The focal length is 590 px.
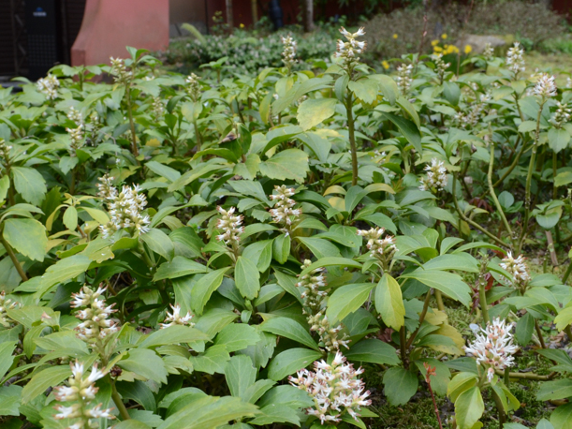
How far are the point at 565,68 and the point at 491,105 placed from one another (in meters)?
5.66

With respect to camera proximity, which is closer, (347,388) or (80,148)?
(347,388)

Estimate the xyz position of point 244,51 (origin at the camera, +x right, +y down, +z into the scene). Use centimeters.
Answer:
(-65, -256, 932)

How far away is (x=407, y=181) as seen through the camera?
2.05 meters

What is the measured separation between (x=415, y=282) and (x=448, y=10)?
33.9ft

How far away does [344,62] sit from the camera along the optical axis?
67.7 inches

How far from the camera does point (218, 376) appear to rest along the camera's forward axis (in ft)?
5.12

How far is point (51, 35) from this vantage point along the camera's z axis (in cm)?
844

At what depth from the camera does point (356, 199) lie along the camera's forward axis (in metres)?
1.77

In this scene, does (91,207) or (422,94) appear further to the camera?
(422,94)

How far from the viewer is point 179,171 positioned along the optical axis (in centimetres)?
231

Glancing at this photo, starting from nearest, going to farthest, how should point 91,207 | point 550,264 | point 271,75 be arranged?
point 91,207
point 550,264
point 271,75

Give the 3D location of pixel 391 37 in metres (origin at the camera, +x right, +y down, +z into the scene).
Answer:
(1.67, -2.78, 9.35)

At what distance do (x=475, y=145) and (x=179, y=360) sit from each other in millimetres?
1623

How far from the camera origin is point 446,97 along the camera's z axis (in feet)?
8.75

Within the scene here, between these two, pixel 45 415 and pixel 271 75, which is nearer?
pixel 45 415

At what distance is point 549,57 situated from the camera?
9001mm

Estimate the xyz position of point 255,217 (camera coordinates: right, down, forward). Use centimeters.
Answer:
(-9, 1, 181)

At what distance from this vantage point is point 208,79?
4.32 metres

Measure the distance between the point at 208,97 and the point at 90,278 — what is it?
1.23m

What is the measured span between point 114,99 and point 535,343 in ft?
6.48

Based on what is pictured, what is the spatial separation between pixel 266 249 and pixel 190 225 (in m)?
0.36

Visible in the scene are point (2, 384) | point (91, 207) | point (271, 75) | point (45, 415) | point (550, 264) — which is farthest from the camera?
point (271, 75)
